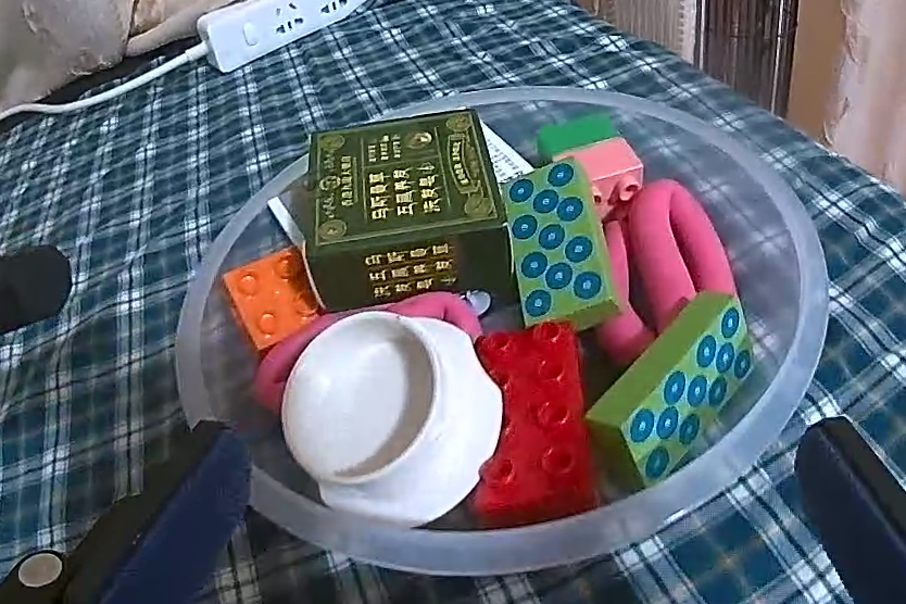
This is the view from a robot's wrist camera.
Q: If the two objects switched spots, which would shift right in the camera's view, the red brick at x=540, y=418 or the white cup?
A: The white cup
Q: Turn this photo 90° to the right: does the red brick at x=540, y=418 end up above or below the white cup?
A: Below
Q: Printing this photo line by line beginning at the top, would the orange brick at x=274, y=299 start printing later than the red brick at x=540, y=418?
A: No
